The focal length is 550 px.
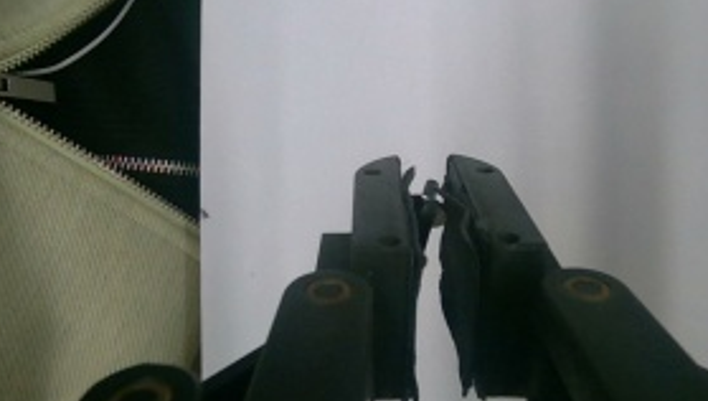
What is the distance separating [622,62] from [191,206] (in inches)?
6.94

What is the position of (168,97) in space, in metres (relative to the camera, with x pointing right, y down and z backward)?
(-0.080, -0.045, -0.239)

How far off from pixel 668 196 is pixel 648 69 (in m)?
0.05

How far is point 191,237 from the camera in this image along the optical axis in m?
0.23

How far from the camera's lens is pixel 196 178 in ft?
0.76

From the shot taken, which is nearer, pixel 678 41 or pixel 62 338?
pixel 678 41

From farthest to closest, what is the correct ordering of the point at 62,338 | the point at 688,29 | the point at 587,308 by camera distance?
the point at 62,338 → the point at 688,29 → the point at 587,308

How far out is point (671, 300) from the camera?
201 mm

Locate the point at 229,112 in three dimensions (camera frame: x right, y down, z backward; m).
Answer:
(-0.045, -0.032, -0.200)

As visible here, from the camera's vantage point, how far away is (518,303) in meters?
0.08

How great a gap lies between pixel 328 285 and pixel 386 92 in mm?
132

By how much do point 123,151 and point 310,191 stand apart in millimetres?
82

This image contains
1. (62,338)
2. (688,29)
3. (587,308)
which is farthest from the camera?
(62,338)

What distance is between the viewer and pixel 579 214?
20.0 cm

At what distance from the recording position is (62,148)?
20.8 centimetres

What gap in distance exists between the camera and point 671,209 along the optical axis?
0.20 meters

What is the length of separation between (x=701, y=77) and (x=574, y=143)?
0.05 meters

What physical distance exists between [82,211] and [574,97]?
0.618 feet

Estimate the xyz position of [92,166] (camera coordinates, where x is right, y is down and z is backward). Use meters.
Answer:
(-0.099, -0.013, -0.213)

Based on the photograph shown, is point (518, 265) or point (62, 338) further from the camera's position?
point (62, 338)

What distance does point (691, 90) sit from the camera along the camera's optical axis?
19.6cm

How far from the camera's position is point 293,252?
20.2 cm
